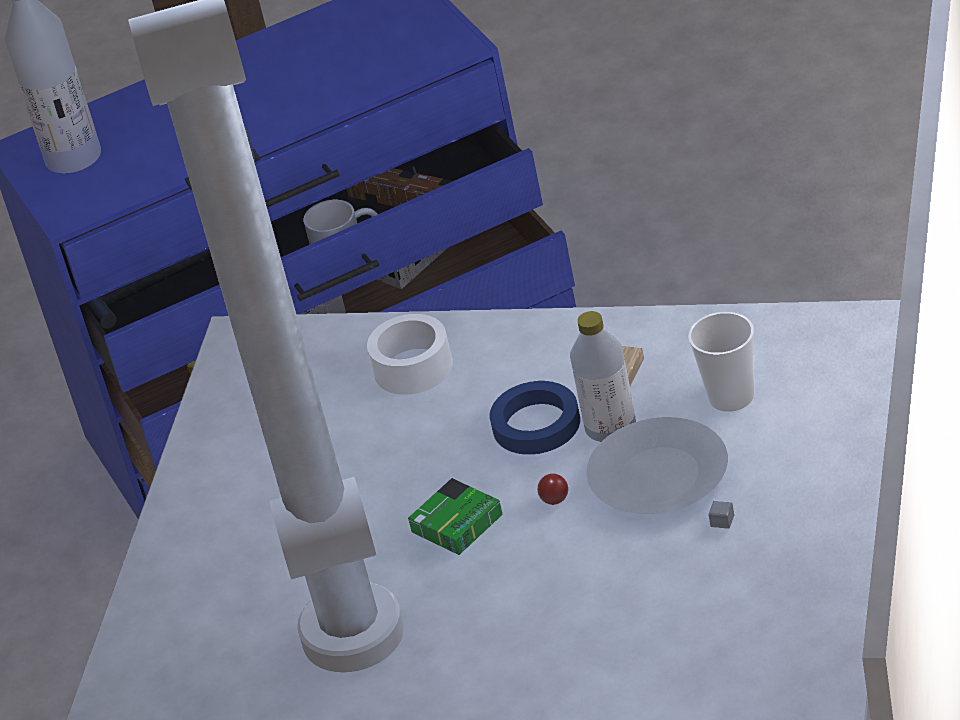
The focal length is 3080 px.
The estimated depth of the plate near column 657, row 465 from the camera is 371 cm.
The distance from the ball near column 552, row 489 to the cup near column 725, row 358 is 26 cm.
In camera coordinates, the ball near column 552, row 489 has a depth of 367 cm.
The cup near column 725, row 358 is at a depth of 370 cm.
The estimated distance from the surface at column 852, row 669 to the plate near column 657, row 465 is 42 cm.
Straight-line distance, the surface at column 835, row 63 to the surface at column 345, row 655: 235 cm.
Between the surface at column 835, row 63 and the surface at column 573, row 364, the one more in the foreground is the surface at column 573, row 364.
